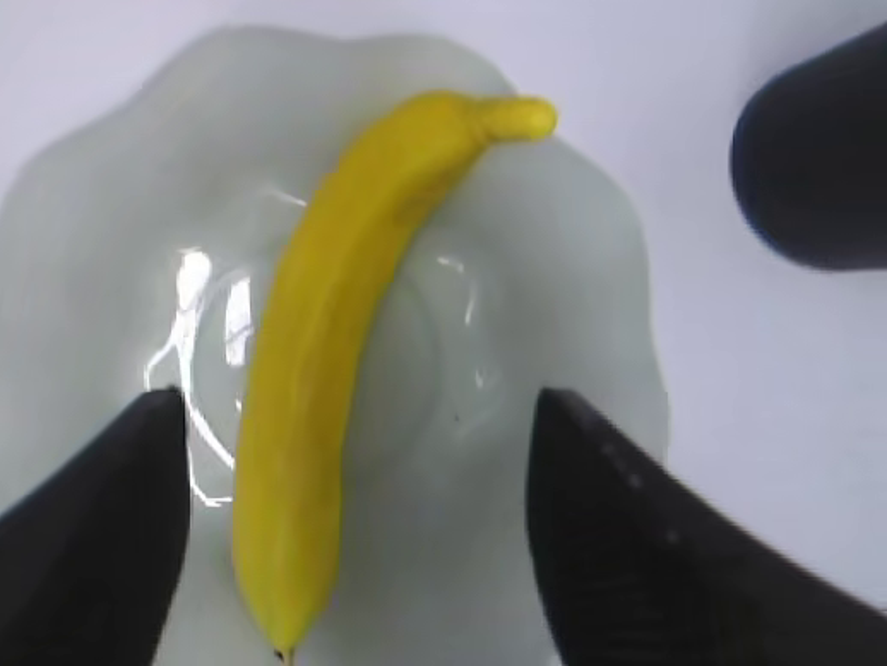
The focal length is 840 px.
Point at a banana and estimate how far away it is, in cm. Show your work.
Location: (331, 356)
Edges: (236, 570), (465, 95)
Size in the image = sqrt((465 - 236)^2 + (570 - 95)^2) = 527 px
Physical size ≈ 17.8 cm
Distance = focal length * physical size / size in the image = 840 * 17.8 / 527 = 28.4 cm
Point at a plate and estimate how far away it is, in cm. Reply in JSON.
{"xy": [81, 274], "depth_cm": 28.2}
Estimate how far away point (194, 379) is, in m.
0.322
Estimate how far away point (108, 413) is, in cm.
30.8
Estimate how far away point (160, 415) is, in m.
0.106
